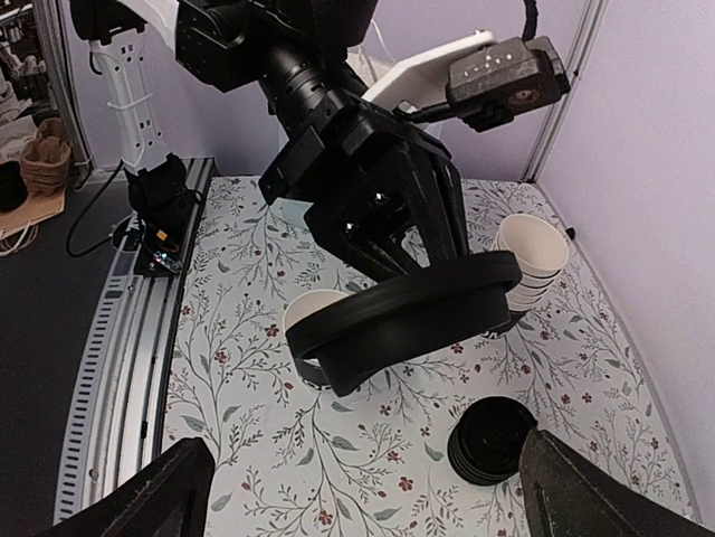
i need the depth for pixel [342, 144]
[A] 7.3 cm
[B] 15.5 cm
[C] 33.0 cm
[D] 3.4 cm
[B] 15.5 cm
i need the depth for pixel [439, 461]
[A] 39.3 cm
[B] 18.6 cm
[A] 39.3 cm
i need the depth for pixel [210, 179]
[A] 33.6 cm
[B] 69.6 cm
[B] 69.6 cm
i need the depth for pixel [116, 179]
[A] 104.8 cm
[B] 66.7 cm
[B] 66.7 cm
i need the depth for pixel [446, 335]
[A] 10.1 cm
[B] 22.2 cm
[A] 10.1 cm
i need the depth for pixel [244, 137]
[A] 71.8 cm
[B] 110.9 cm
[A] 71.8 cm
